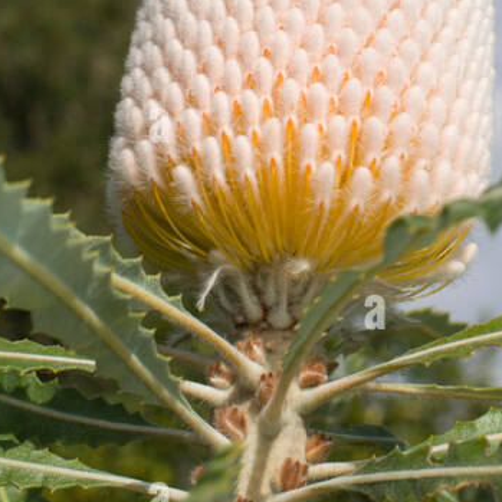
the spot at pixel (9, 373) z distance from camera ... 0.355 m
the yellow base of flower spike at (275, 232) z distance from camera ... 0.336 m
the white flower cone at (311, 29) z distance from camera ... 0.331 m
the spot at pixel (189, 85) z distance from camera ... 0.336 m
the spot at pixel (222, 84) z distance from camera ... 0.332 m
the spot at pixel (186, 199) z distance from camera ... 0.335 m
